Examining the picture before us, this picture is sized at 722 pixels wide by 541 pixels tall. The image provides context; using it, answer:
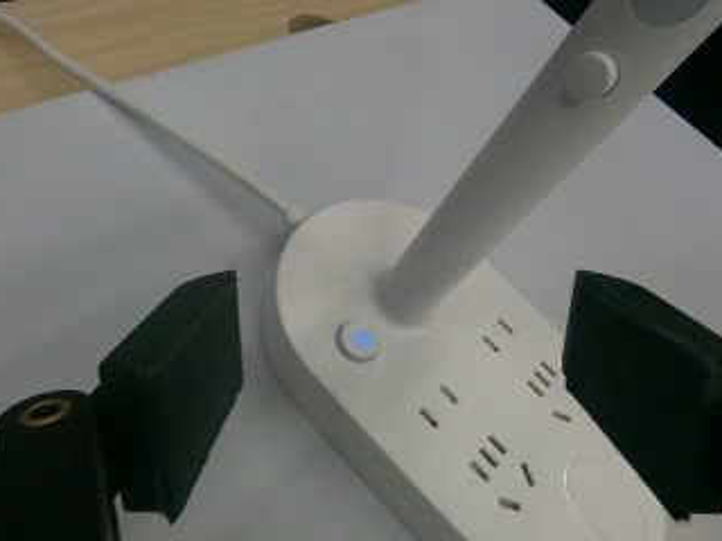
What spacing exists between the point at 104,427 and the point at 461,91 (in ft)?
1.074

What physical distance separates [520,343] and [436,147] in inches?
5.68

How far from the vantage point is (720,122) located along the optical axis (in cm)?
57.9

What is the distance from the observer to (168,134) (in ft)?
0.740

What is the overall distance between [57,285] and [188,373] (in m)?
0.136

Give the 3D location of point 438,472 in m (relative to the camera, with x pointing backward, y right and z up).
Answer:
(-0.161, 0.026, -0.066)

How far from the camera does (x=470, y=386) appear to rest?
0.595ft

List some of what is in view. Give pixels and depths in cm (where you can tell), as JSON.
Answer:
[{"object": "round button", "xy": [362, 339], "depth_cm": 17.3}, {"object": "white cord", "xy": [170, 129]}]

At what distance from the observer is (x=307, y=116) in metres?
0.273

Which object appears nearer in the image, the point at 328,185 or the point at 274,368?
the point at 274,368

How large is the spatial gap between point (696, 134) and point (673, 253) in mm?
177

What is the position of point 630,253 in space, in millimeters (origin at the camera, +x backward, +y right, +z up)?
(-311, 171, 11)

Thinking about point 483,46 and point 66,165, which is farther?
point 483,46

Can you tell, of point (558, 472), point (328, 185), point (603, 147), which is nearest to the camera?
point (558, 472)

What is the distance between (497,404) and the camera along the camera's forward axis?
0.181 m

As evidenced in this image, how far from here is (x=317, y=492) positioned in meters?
0.173

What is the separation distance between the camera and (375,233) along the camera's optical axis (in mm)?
204

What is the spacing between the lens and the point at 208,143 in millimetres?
238
